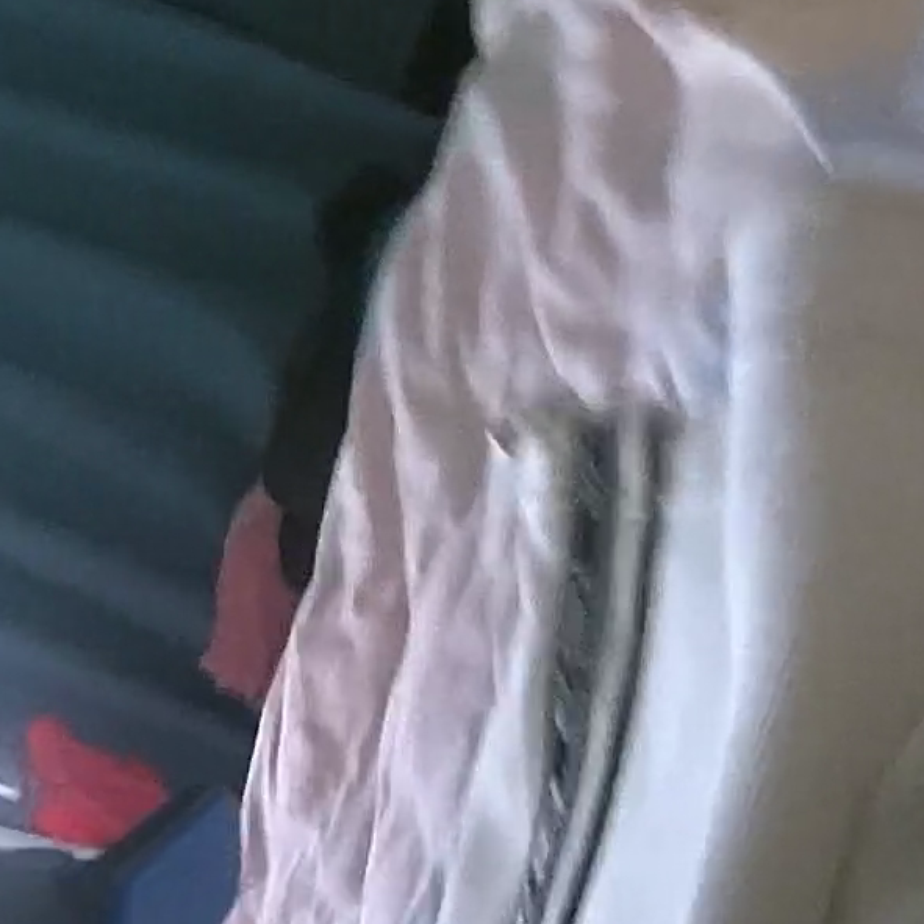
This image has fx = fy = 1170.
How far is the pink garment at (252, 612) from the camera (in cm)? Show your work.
Physical size: about 26.2 cm
Endpoints: (239, 698), (271, 499)
Size in pixels = sqrt((271 - 239)^2 + (698 - 499)^2) = 202 px
Depth = focal length * physical size / size in pixels = 1170 * 26.2 / 202 = 151.8 cm
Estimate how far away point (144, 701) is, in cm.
161.3
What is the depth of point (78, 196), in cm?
154.2
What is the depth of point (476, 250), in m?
0.539
